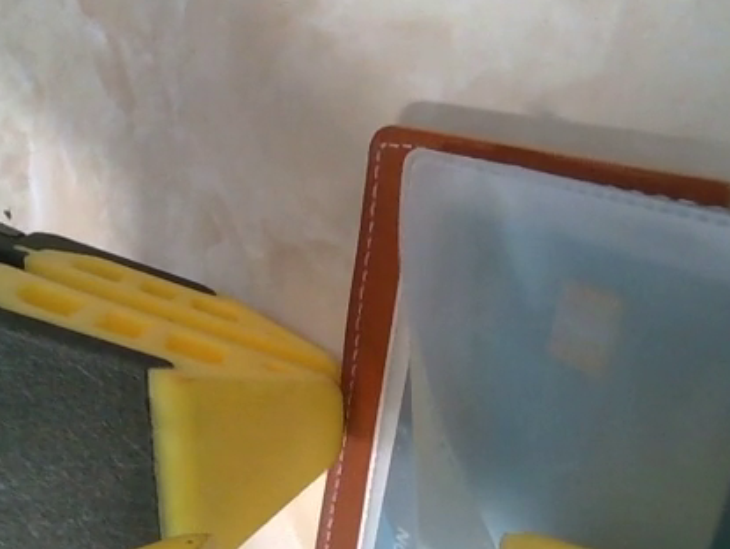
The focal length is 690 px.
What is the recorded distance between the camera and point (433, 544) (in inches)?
4.39

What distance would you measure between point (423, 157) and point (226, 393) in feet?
0.155

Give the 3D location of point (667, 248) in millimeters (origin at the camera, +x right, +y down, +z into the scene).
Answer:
(36, -3, 82)

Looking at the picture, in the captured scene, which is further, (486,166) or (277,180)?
(277,180)

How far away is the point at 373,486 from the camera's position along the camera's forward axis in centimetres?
12.3

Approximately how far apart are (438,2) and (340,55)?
0.080 feet

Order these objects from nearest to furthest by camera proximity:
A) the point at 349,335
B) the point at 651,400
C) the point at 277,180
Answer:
1. the point at 651,400
2. the point at 349,335
3. the point at 277,180

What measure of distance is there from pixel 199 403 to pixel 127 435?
11 mm

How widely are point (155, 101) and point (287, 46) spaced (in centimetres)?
5.7

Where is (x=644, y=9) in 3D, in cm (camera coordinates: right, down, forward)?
(3.5, -3.4, 8.9)

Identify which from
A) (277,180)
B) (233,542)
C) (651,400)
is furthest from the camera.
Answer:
(277,180)

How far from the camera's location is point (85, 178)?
0.726 ft

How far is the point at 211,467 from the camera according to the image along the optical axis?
99mm

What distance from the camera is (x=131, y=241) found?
0.201 m

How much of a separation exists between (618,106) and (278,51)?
76mm

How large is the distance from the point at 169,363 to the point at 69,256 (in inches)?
1.90

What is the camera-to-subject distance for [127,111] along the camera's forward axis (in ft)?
0.643

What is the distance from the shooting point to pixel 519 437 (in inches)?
3.87

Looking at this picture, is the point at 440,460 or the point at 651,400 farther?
the point at 440,460

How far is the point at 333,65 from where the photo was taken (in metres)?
0.133

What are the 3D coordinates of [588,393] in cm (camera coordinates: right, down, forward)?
(2.9, 1.6, 9.0)

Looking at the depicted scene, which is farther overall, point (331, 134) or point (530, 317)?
point (331, 134)

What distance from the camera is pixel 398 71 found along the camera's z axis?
12.0 centimetres
